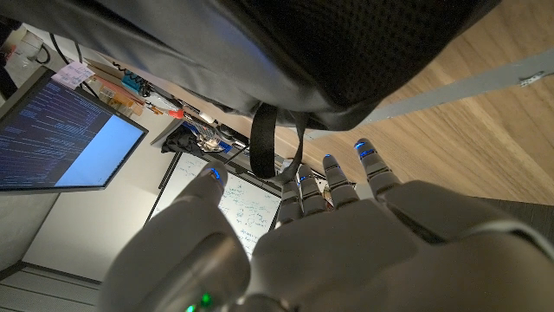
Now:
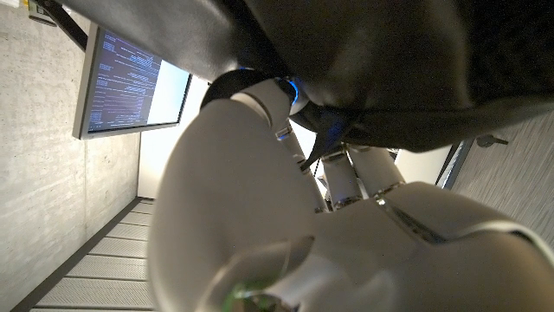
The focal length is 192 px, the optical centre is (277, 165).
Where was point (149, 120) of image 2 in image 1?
[59, 183]
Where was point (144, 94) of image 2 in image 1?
[62, 157]
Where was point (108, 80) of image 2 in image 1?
[12, 141]
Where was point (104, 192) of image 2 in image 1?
out of view
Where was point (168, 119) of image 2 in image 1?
[90, 182]
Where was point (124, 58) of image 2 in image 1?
[46, 124]
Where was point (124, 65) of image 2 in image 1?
[43, 130]
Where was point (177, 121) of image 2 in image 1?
[103, 185]
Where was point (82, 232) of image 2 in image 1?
out of view
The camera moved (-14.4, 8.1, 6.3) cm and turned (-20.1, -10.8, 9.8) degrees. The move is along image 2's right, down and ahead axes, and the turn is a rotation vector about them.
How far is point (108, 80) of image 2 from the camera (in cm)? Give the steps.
Match in image 1: (12, 141)
Lens distortion: small, but non-square pixels can throw off triangulation
Depth by eye ≈ 55.5 cm
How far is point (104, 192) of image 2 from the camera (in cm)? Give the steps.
Match in image 1: out of view, so can't triangulate
Depth by eye ≈ 164.5 cm
